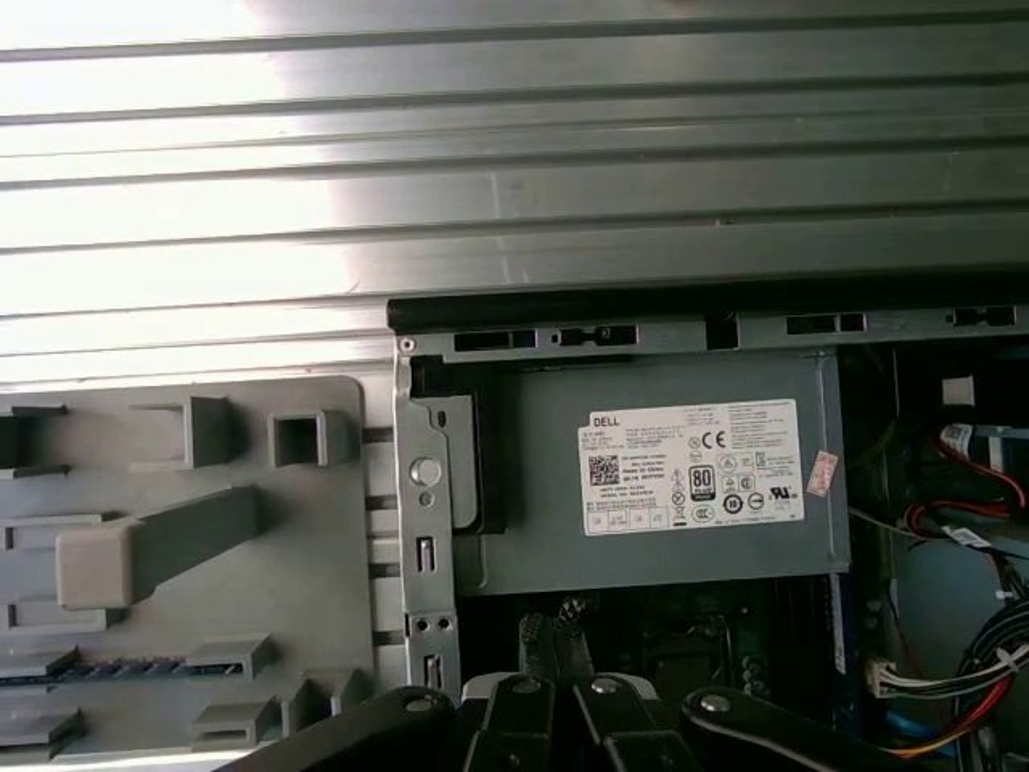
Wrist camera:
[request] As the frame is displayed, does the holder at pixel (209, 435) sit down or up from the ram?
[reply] Up
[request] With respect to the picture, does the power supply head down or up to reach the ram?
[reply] Down
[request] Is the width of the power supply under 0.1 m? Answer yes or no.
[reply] Yes
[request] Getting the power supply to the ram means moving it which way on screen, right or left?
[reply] Left
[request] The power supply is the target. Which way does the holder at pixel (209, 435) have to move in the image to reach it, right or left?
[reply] Right
